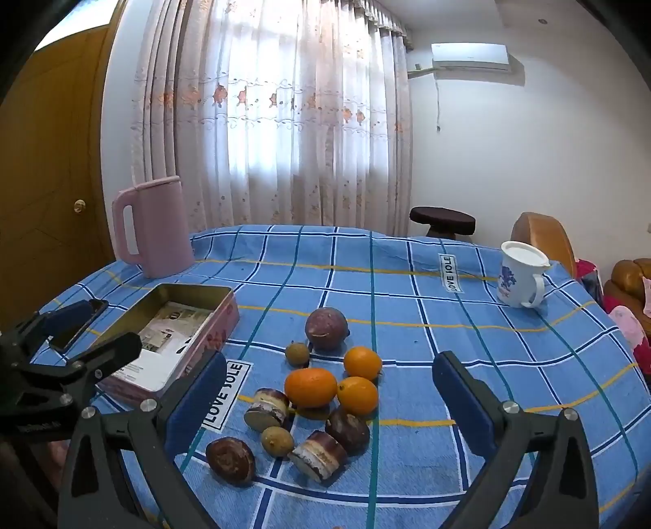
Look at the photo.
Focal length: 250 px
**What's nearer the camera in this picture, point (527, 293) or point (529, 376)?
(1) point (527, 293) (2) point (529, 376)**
2

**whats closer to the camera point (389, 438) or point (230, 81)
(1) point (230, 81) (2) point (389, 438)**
2

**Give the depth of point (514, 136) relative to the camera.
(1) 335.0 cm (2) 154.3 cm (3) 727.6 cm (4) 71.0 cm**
2

